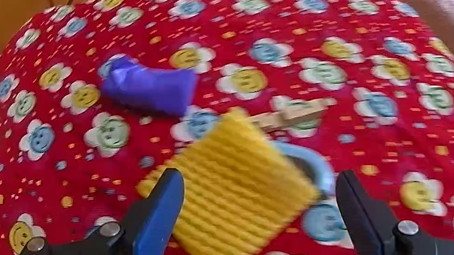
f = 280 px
<question>I'm wondering whether the crumpled purple wrapper is less wide than 1.8 cm. (yes/no)</question>
<answer>no</answer>
<question>Depth-wise, which is further back, the wooden clothespin or the red flowered tablecloth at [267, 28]?</question>
<answer>the red flowered tablecloth</answer>
<question>Looking at this photo, what's the depth of the yellow knitted square in cm?</question>
<answer>15 cm</answer>
<question>Give me the range from the camera to the crumpled purple wrapper. I need it in cm.</question>
<answer>20 cm</answer>
